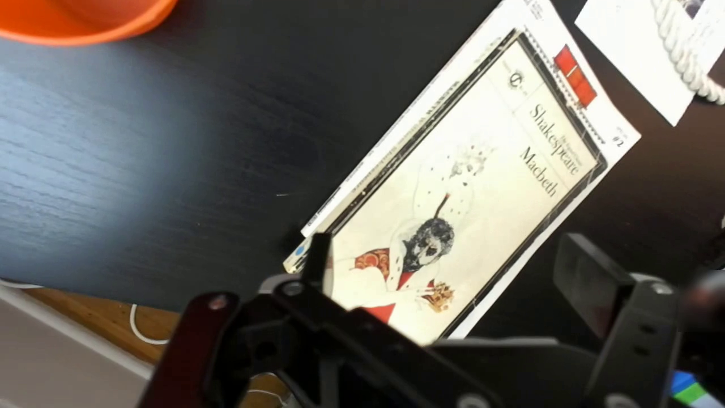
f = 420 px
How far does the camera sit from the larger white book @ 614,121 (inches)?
~11.2 inches
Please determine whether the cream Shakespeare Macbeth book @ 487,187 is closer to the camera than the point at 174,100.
nope
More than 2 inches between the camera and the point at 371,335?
yep
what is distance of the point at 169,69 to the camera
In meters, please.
~0.194 meters
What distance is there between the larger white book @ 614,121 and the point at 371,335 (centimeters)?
~27.1 centimeters
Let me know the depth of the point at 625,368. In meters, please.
~0.077 meters
